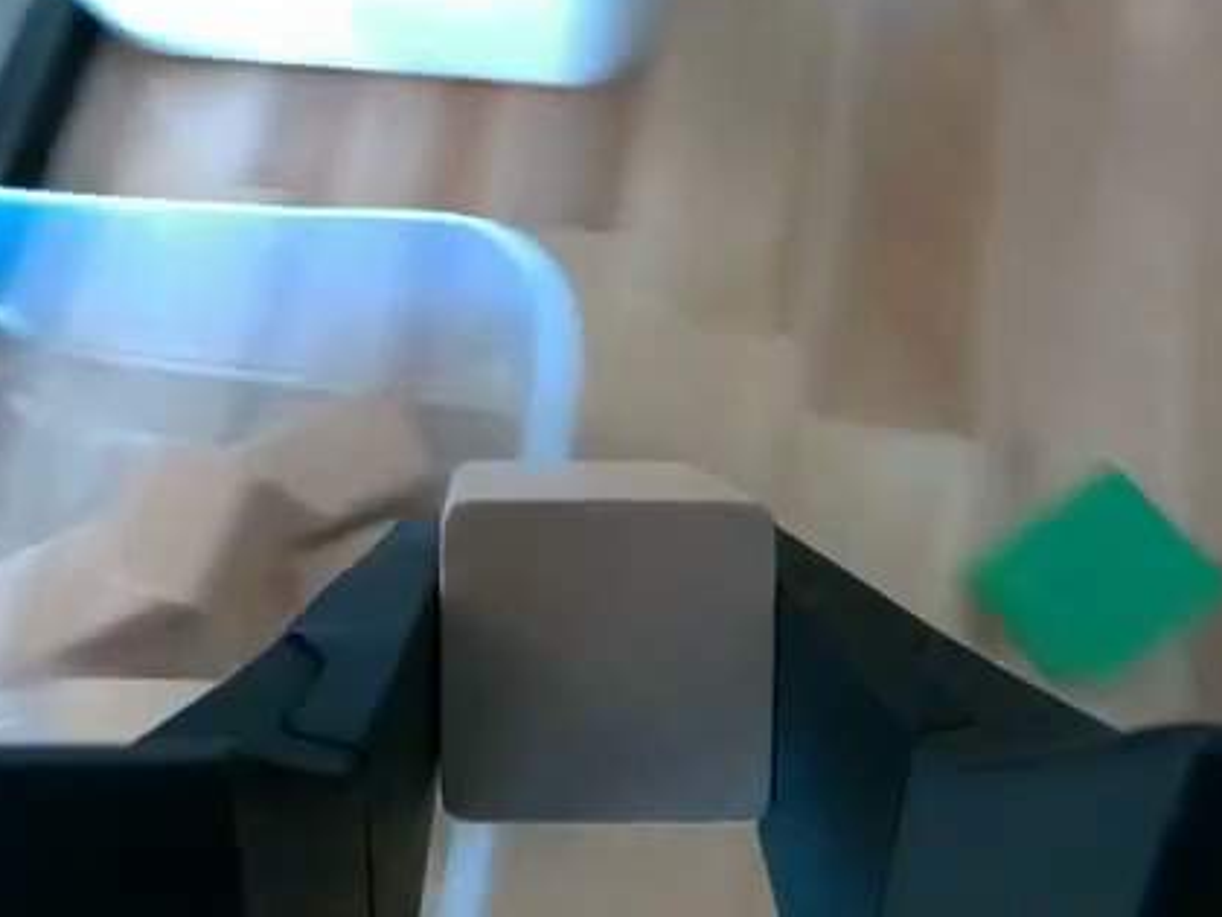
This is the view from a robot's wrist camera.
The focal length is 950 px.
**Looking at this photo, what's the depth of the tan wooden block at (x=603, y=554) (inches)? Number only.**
3.4

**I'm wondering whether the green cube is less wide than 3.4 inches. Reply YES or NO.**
YES.

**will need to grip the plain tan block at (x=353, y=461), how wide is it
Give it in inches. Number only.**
1.6

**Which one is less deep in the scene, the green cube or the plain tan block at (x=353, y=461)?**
green cube

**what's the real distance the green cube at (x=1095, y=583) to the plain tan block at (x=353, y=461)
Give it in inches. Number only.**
6.3

